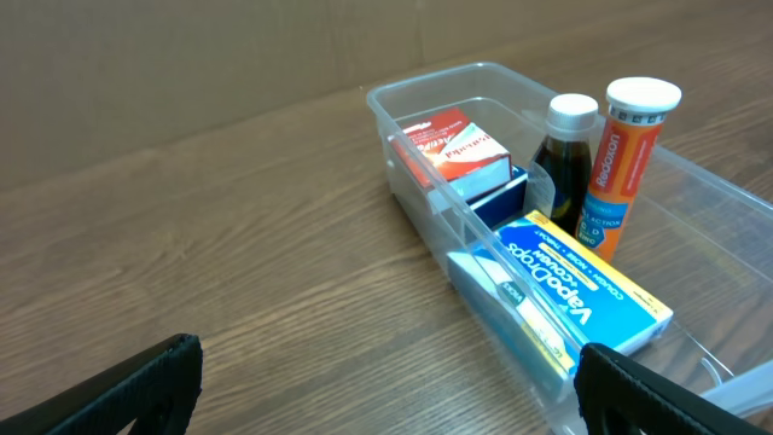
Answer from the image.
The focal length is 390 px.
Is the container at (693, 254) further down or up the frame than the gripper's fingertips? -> Up
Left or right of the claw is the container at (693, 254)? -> Right
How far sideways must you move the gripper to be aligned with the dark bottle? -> Right: 11.8 cm
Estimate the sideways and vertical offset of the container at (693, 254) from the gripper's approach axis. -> Right: 19.1 cm; down: 5.4 cm
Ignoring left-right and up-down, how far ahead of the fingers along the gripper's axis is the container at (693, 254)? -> ~13.7 cm
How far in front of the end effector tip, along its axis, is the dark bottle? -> ~18.6 cm
